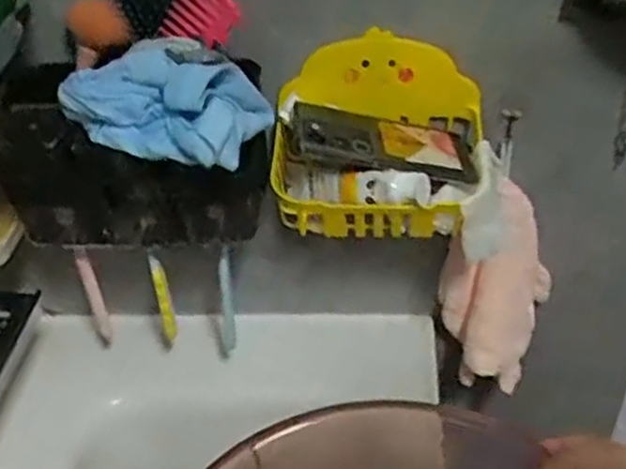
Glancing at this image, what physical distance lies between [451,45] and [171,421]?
1.654 ft

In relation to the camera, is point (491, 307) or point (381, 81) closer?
point (381, 81)

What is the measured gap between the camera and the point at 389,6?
73.7 centimetres

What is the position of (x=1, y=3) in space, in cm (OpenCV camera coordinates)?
(-22.3, -16.6, 54.2)

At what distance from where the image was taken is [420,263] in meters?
0.80

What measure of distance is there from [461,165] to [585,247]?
10.66 inches

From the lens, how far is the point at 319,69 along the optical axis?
69.7 cm

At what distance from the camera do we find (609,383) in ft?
3.23

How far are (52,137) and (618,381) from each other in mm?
781

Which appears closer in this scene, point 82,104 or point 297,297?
point 82,104

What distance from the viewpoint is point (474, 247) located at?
66.5 centimetres

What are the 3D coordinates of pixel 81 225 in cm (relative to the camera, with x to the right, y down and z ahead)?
(-20.9, -0.8, 68.0)

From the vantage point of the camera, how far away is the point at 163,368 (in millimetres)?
852

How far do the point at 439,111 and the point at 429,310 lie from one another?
0.26 meters

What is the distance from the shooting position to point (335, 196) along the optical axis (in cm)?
67.1

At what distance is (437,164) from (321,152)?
109 mm

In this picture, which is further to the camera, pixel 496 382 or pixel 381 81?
pixel 496 382

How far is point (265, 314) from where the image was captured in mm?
883

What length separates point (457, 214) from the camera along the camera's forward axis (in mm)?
649

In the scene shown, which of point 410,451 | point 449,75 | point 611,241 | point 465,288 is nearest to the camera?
point 410,451

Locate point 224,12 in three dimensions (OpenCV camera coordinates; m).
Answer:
(-0.070, -0.175, 0.592)

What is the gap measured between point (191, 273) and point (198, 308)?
0.06 m

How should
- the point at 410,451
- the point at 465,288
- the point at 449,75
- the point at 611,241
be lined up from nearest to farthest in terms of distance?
the point at 410,451
the point at 449,75
the point at 465,288
the point at 611,241
